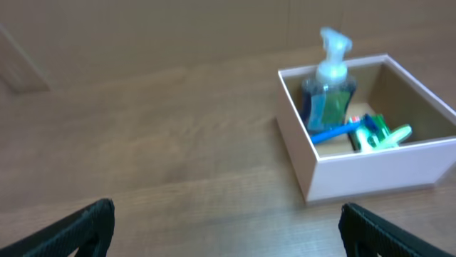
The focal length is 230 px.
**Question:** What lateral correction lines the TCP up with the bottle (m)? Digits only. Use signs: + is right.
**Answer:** 0.147

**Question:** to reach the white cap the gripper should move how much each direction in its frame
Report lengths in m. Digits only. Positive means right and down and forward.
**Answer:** (0.146, -0.001, 0.260)

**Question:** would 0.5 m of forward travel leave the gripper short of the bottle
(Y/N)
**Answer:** N

